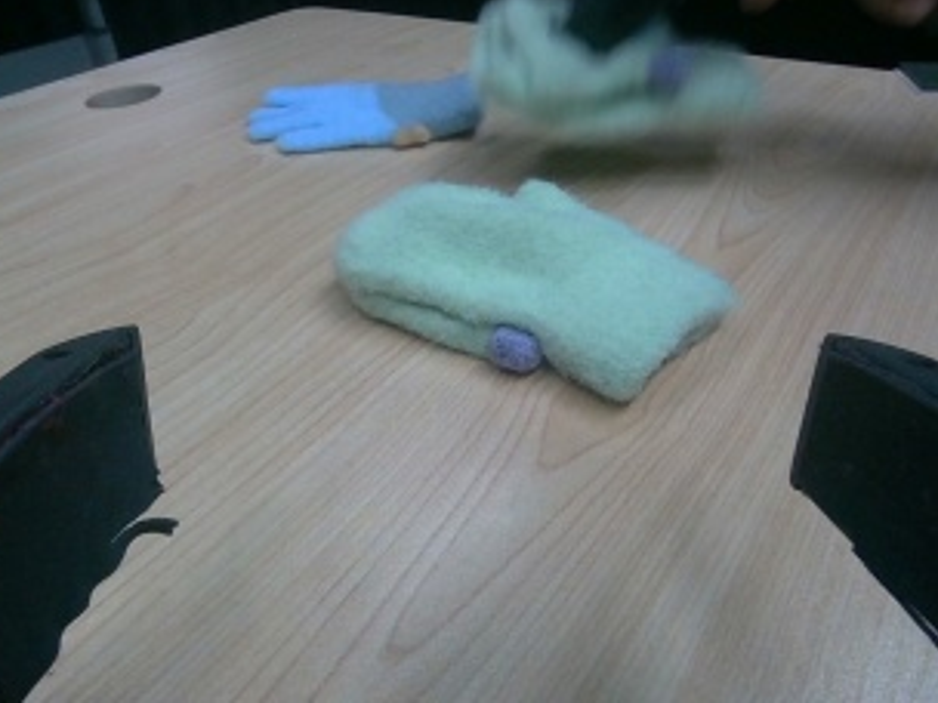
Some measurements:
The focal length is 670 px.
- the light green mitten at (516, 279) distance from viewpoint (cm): 20.1
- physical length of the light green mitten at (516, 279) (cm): 11.0
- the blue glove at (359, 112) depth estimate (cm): 35.6
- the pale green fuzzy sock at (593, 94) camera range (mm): 259
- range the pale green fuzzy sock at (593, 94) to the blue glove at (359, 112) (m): 0.140
